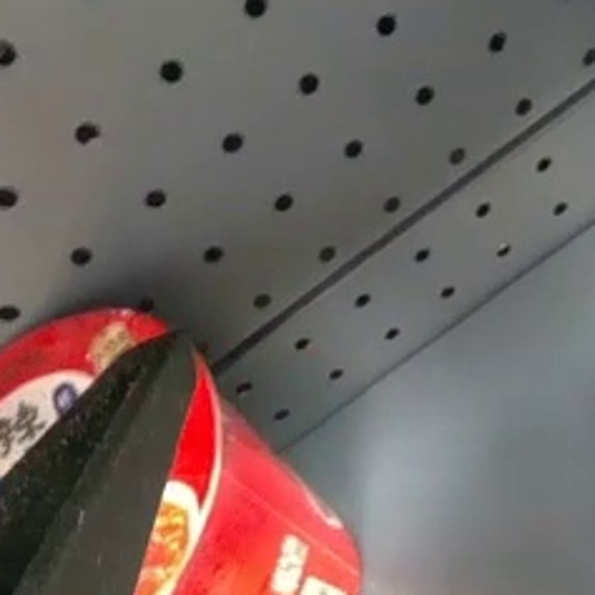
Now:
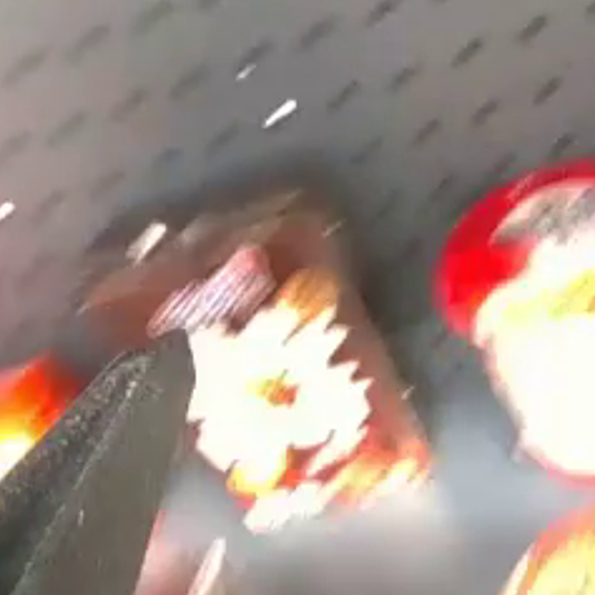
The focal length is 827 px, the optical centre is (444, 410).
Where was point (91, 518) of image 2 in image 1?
on the gripper
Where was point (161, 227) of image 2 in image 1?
out of view
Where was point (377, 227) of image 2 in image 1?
out of view
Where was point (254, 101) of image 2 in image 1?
out of view
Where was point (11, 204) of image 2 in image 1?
out of view
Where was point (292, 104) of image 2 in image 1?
out of view
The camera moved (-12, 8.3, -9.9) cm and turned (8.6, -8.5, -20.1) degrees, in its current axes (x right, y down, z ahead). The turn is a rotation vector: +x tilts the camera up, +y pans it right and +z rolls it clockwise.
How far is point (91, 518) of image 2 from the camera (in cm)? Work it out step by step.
In image 1: it moves with the camera, so can't triangulate
Depth ~ 8.7 cm
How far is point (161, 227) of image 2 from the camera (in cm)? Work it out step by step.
In image 1: out of view, so can't triangulate
Depth ~ 33.5 cm
